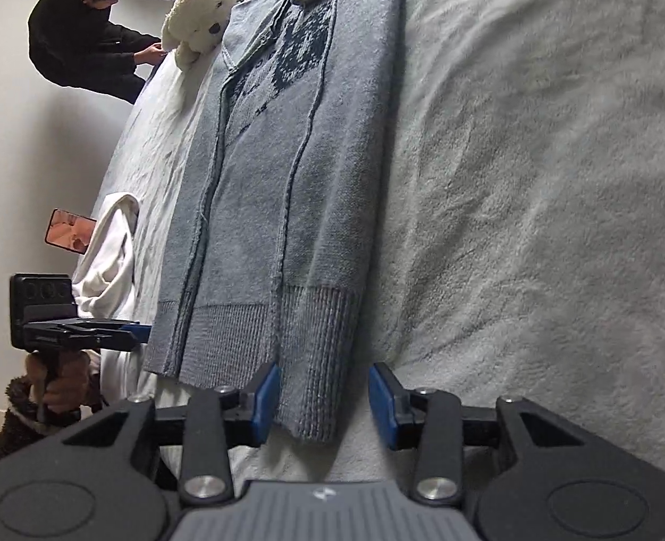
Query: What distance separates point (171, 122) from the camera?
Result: approximately 65.1 cm
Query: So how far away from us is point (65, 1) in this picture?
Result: approximately 105.5 cm
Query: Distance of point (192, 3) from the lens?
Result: approximately 52.9 cm
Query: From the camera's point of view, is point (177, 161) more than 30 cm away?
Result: yep
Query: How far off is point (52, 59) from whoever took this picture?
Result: approximately 128.5 cm
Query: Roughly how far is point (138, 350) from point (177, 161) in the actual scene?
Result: approximately 26.4 cm
